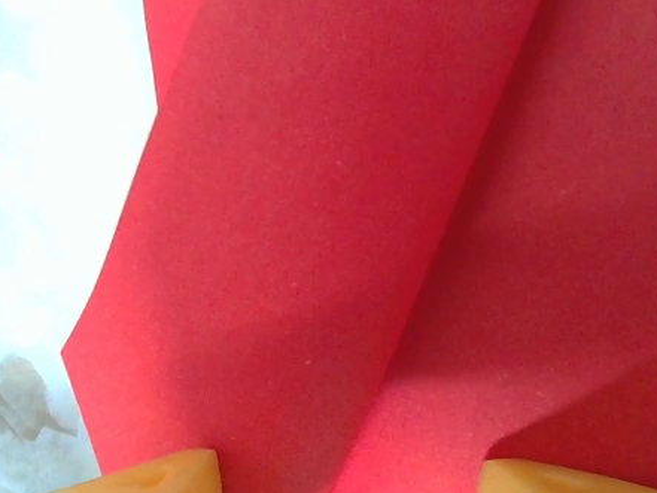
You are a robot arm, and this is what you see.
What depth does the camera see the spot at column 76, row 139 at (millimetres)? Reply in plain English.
Somewhere near 116 mm.
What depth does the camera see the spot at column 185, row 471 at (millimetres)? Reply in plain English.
Somewhere near 81 mm.
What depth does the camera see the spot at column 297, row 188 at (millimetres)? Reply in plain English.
Somewhere near 84 mm.
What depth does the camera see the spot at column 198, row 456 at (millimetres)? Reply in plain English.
Somewhere near 86 mm.
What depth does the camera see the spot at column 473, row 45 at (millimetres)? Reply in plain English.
Somewhere near 69 mm.
